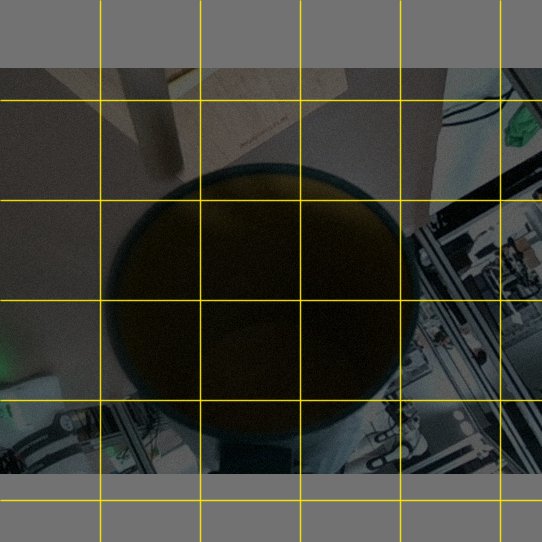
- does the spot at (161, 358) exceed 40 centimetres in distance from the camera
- no
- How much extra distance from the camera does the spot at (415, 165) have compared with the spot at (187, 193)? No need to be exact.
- 98 centimetres
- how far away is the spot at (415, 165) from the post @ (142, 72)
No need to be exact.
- 108 centimetres
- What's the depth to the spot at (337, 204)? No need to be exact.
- 17 centimetres
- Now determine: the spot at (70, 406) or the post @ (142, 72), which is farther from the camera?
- the spot at (70, 406)
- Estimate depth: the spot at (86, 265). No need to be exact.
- 81 centimetres
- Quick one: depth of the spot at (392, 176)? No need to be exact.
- 113 centimetres
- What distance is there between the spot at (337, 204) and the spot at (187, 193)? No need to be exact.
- 5 centimetres
